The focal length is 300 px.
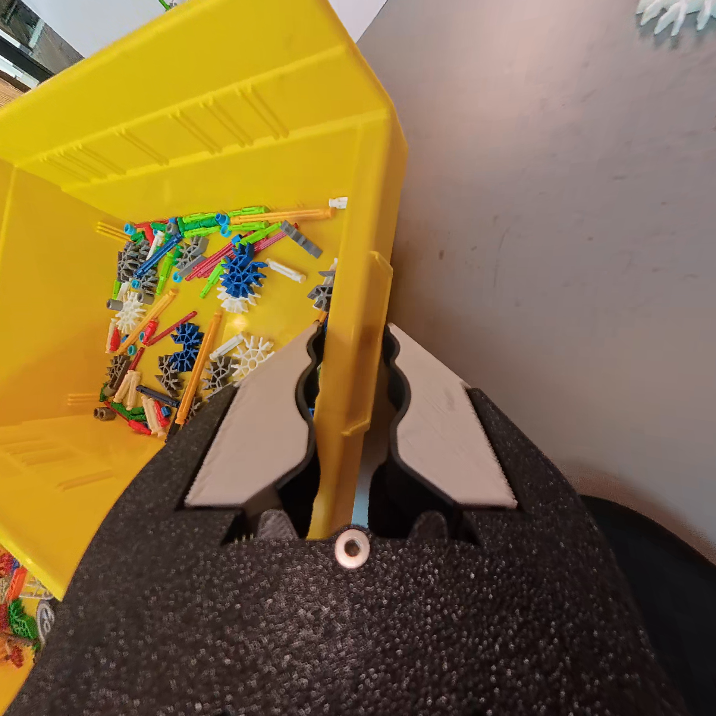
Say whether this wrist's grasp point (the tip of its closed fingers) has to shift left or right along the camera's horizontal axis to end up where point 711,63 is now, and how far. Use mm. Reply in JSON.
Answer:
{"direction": "right", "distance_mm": 144}

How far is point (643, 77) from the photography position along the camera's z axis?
0.432 ft

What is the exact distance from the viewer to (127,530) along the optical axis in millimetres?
58

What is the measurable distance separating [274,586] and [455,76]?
0.781ft

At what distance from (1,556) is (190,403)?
13.21 inches

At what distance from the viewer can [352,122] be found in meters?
0.134

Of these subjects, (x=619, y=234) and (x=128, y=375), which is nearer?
(x=619, y=234)

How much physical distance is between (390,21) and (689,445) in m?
0.277

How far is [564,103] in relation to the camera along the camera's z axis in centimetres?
14.4

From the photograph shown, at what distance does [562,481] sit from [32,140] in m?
0.328

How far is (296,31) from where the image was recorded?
105mm

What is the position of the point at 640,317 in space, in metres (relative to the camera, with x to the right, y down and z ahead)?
(0.118, -0.017, 0.125)

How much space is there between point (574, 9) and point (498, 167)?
79 mm

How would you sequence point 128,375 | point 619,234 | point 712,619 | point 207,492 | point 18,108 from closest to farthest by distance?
point 207,492 → point 712,619 → point 619,234 → point 18,108 → point 128,375

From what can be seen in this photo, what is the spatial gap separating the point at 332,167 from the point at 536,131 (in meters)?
0.103

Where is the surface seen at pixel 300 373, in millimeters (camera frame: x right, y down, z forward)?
(-19, 5, 101)

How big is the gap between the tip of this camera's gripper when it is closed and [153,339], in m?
0.196

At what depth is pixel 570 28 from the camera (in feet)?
0.478

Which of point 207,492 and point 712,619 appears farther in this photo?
point 712,619

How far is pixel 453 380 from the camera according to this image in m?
0.099

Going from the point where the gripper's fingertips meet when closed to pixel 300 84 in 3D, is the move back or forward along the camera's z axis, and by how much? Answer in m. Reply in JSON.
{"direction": "back", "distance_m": 0.029}

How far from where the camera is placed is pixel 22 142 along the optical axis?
7.70 inches

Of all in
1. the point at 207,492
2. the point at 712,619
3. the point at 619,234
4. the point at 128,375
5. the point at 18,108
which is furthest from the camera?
the point at 128,375

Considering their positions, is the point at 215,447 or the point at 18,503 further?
the point at 18,503

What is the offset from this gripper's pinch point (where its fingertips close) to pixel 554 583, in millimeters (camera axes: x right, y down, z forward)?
(33, 53, -101)

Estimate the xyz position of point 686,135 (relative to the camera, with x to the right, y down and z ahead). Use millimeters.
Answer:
(136, -92, 124)

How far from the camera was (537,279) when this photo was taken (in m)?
0.143
